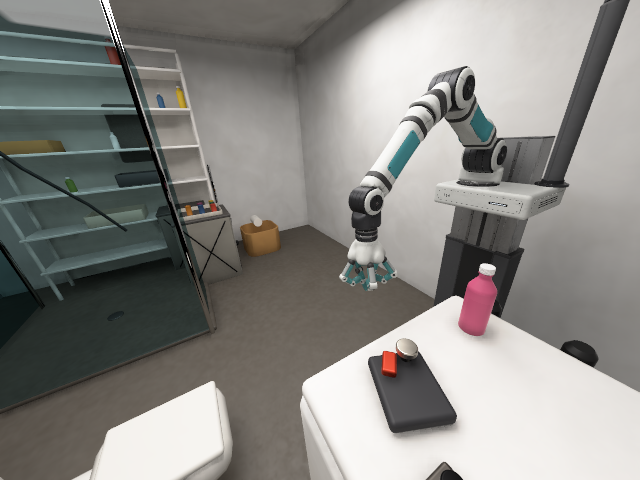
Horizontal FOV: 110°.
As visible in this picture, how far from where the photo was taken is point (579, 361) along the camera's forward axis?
20.83 inches

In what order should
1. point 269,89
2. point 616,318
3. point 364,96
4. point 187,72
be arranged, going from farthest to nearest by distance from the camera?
point 269,89, point 187,72, point 364,96, point 616,318

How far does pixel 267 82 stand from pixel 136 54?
144.4 cm

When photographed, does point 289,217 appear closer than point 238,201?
No

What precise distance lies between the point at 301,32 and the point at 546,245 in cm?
324.0

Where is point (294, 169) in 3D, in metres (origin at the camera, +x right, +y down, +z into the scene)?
(-0.421, -1.165, 3.726)

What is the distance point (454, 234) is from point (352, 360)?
0.902m

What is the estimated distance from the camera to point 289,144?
355.3 centimetres

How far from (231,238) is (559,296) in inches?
105.06

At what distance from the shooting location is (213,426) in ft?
3.104

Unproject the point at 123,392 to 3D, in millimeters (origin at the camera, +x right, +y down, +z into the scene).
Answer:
(-1261, 979, 1447)

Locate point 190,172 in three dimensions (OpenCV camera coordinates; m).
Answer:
(-1.689, -0.881, 2.941)

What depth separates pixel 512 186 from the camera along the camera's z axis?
817mm

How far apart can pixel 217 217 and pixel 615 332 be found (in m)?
2.925

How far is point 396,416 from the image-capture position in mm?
419

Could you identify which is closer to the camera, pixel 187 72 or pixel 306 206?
pixel 187 72

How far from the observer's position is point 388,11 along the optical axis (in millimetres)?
1807

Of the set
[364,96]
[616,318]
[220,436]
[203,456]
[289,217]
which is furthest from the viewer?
[289,217]

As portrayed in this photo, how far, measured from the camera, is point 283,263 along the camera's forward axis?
2884 mm

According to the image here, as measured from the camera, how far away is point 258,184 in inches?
138.46

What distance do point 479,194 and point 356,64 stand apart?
2.134 meters

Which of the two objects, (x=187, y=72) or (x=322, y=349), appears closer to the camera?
(x=322, y=349)

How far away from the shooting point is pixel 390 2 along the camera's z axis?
5.820 ft
